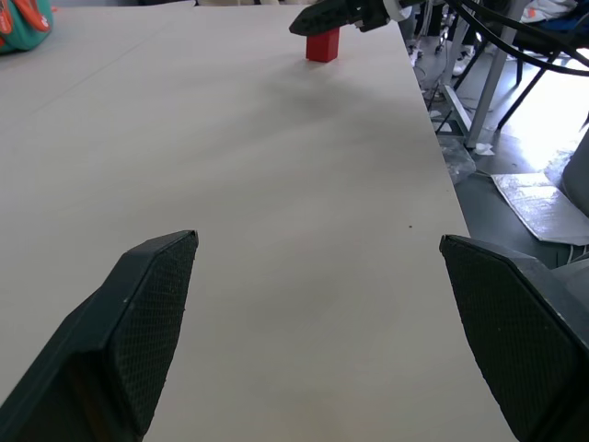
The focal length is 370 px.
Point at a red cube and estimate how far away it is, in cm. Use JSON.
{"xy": [322, 46], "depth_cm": 44.2}
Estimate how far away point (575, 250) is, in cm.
110.3
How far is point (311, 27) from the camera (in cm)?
39.7
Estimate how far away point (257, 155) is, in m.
0.29
